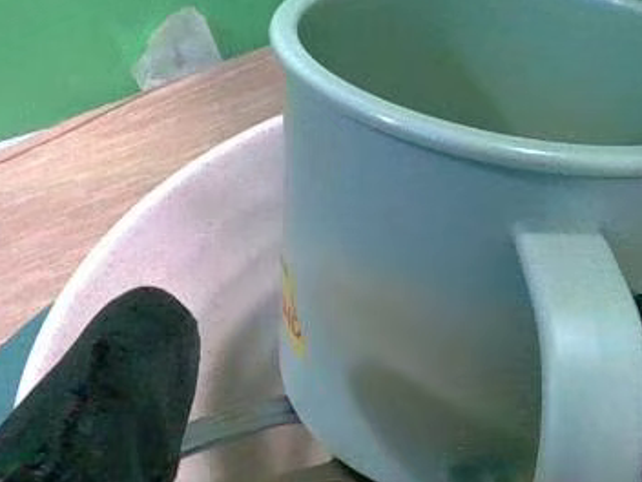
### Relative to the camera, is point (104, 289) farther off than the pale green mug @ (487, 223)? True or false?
true

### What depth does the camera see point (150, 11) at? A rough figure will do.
roughly 34 cm

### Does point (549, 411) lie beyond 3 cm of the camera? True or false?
true

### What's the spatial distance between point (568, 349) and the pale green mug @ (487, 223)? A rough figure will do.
roughly 2 cm

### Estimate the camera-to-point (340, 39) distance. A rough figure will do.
roughly 14 cm

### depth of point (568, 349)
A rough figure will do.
roughly 8 cm

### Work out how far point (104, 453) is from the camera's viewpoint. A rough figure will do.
roughly 7 cm

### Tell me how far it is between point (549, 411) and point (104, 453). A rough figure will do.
roughly 4 cm

